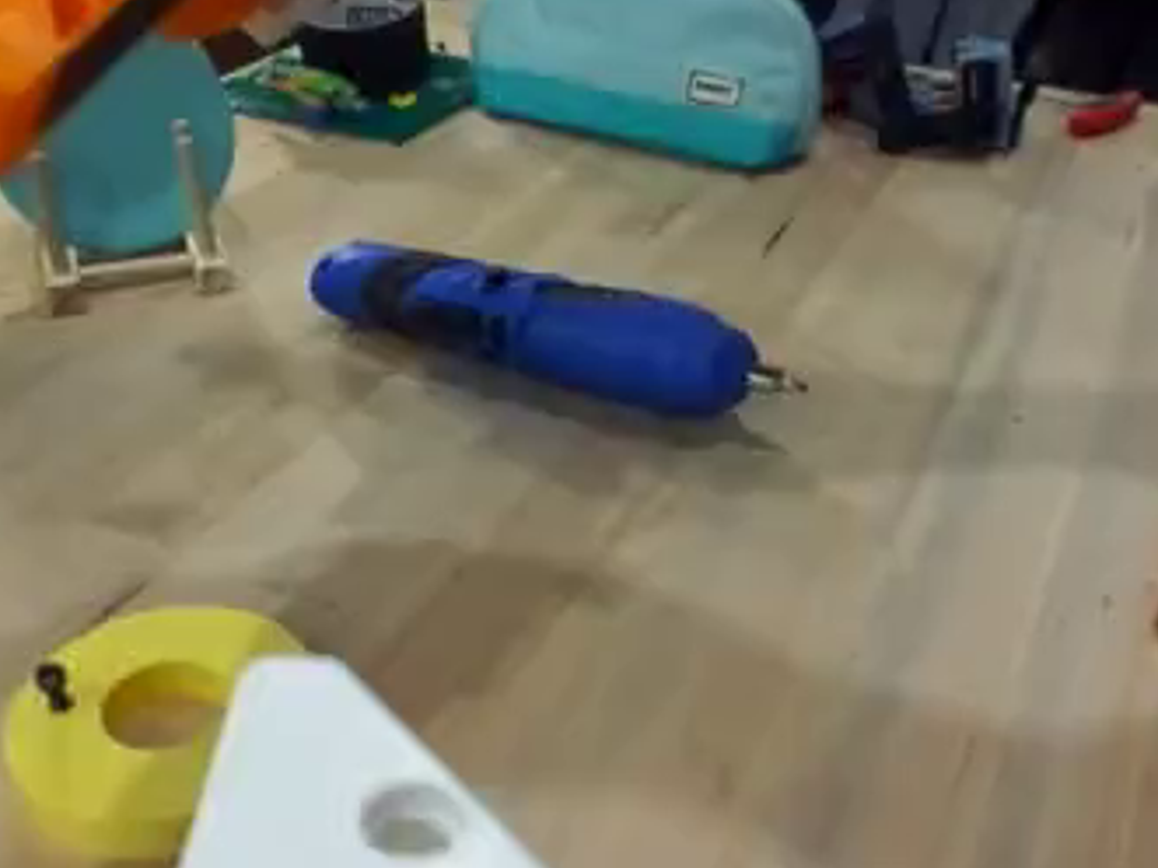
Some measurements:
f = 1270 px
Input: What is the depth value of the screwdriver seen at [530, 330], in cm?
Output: 53.1 centimeters
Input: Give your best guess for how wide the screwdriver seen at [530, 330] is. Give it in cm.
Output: 4.5 centimeters
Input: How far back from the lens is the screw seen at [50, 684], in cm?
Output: 36.4 centimeters
